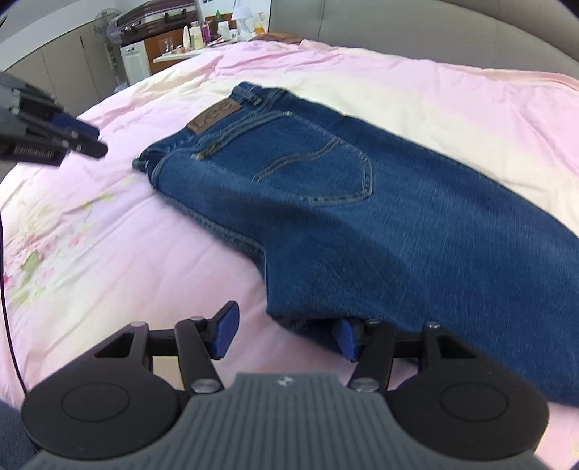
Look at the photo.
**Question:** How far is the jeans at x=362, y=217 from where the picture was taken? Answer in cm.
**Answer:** roughly 18.8 cm

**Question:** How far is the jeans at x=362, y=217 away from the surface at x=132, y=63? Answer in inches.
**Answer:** roughly 72.8 in

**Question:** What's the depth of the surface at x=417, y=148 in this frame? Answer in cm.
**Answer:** roughly 23.2 cm

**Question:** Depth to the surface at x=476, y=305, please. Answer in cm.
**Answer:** roughly 13.7 cm

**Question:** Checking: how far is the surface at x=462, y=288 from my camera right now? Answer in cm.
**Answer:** roughly 14.6 cm

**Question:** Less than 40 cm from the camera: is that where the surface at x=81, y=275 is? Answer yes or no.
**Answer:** yes

